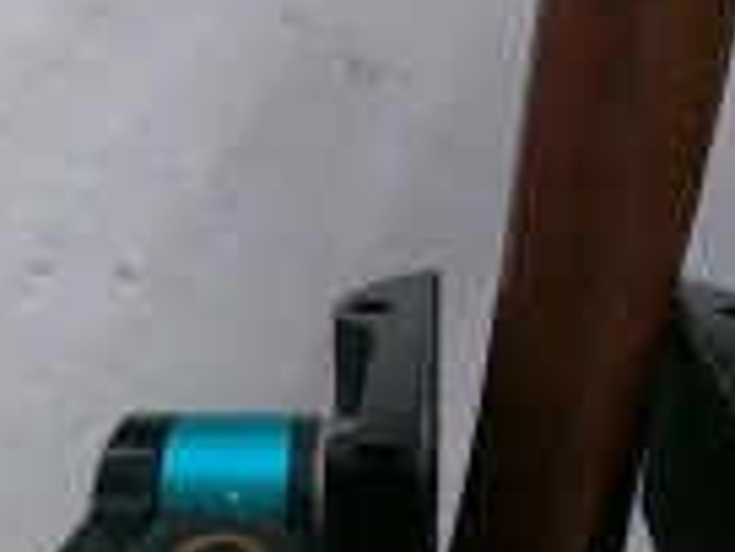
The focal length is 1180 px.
i need the depth for pixel (x=78, y=473)
(in centimetres)

18.3 cm

Is pixel (x=72, y=143) nearer to the point the photo was taken from than pixel (x=580, y=230)?

no

If I drew a straight line from pixel (x=699, y=29) to pixel (x=208, y=468), how long would it be? (in centimetres)

4.5 cm

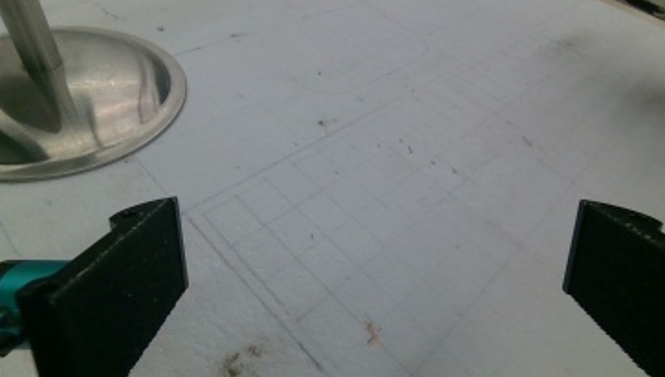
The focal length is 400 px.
i need the depth for pixel (x=10, y=63)
(in centimetres)

23.1 cm

Is pixel (x=11, y=231) nearer to the point the photo was taken from than pixel (x=319, y=167)?

yes

If I drew a straight line from pixel (x=85, y=246) to pixel (x=195, y=337), how long would it be? (in centimetres)

6.6 cm

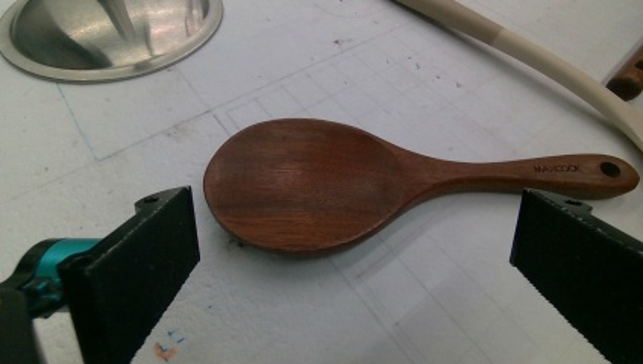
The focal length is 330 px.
i need the depth for pixel (x=328, y=15)
(in centimetres)

25.4 cm

Is pixel (x=320, y=62) nearer to the point the photo was taken from than pixel (x=184, y=237)?

no

If I drew a straight line from pixel (x=328, y=15) to pixel (x=184, y=237), how long would it be? (in centimetres)

22.3 cm

